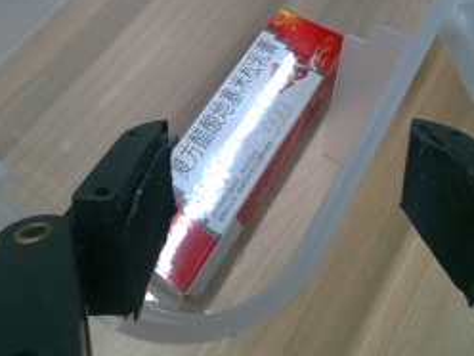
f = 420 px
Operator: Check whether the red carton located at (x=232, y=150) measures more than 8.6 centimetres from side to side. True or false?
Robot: false
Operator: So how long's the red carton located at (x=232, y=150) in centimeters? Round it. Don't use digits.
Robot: fourteen centimetres
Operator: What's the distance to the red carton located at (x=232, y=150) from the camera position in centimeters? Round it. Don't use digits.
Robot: nineteen centimetres
